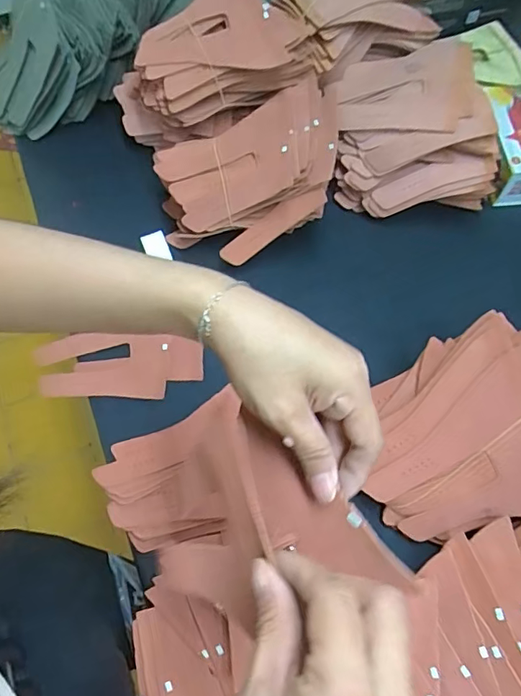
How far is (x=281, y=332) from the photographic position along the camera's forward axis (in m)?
0.26

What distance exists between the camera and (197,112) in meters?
0.64

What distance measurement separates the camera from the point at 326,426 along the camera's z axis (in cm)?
27.5

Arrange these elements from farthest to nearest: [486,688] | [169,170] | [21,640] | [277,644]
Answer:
[169,170] → [486,688] → [21,640] → [277,644]

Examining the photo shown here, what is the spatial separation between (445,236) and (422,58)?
0.23 m

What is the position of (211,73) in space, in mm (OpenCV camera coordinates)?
(-60, -340, 614)

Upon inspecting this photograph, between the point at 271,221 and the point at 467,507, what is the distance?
38.7 centimetres

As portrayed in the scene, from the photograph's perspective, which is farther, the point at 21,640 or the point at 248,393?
the point at 21,640

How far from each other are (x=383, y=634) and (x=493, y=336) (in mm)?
352

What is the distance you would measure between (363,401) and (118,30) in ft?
2.19

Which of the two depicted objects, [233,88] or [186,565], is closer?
[186,565]

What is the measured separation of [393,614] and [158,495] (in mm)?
371

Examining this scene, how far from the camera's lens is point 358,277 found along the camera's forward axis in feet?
2.19

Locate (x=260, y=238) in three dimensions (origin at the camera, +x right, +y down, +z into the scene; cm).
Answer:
(0.0, -13.8, 62.7)

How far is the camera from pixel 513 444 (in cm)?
45.3

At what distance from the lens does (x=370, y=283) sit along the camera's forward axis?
665 millimetres

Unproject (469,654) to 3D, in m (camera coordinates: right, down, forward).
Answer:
(0.179, 0.263, 0.425)

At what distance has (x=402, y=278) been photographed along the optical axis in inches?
26.04

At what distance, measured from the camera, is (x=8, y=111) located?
0.73 m

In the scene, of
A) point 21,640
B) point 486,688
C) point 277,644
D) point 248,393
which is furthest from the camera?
point 486,688

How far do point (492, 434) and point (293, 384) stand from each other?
0.971 ft

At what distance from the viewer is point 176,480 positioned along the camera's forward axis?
0.54m

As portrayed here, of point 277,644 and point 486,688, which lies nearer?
point 277,644
